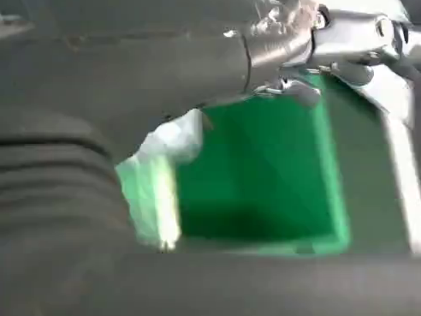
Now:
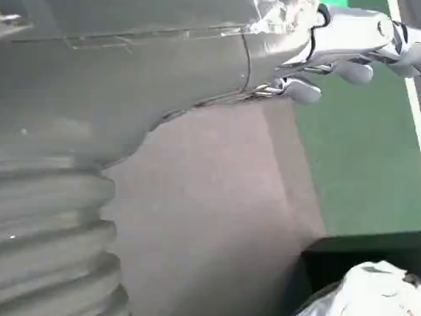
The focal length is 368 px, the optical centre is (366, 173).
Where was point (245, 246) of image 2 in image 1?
out of view
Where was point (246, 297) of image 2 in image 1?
out of view
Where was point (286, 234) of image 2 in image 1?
out of view
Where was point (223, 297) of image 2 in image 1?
out of view
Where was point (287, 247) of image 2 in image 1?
out of view
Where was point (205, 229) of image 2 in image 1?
out of view
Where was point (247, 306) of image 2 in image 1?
out of view
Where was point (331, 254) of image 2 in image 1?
out of view
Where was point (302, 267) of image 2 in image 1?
out of view
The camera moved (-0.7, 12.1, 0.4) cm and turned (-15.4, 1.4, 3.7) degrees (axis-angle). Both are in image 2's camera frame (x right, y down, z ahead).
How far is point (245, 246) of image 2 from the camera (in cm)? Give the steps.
In image 1: out of view, so can't triangulate
Depth by eye ≈ 28.1 cm
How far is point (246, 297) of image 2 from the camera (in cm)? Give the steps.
In image 1: out of view, so can't triangulate
Depth by eye ≈ 27.6 cm
